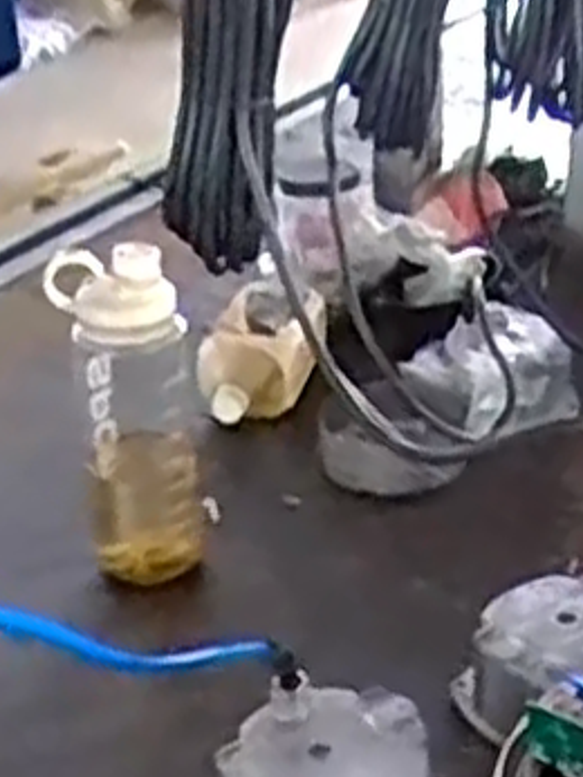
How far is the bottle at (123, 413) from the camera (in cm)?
106.2
